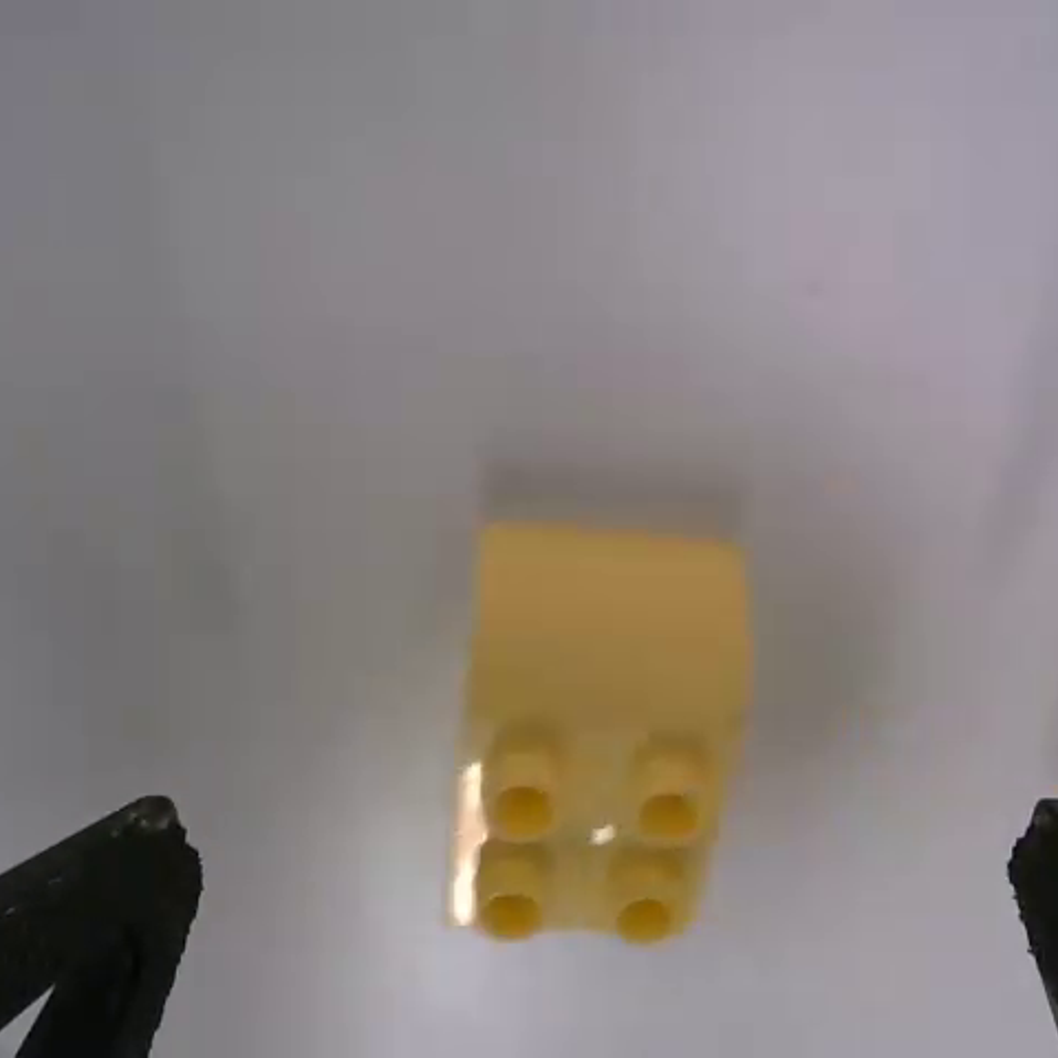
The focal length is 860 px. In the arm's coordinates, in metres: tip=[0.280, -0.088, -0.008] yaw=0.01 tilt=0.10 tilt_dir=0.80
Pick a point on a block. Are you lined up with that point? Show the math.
Block: pixel (609, 649)
Where the gripper would land: (600, 849)
Gap right in the image ≈ 0.002 m
Gap up in the image ≈ 0.022 m
Image right, in the arm's axes = (cos(yaw), sin(yaw)) = (cos(0.01), sin(0.01)) = (1.000, 0.010)
Image up, in the arm's axes = (-sin(yaw), cos(yaw)) = (-0.010, 1.000)
Move = gap right × image right + gap up × image up = 0.002 × (1.000, 0.010) + 0.022 × (-0.010, 1.000) = (0.002, 0.022) m
Goal = tip + move = (0.280, -0.088) + (0.002, 0.022) = (0.282, -0.066) m
Distance to move = √(0.002² + 0.022²) = 0.022 m
Lined up (within 0.02 m)? 0.022 ≥ 0.02, so no
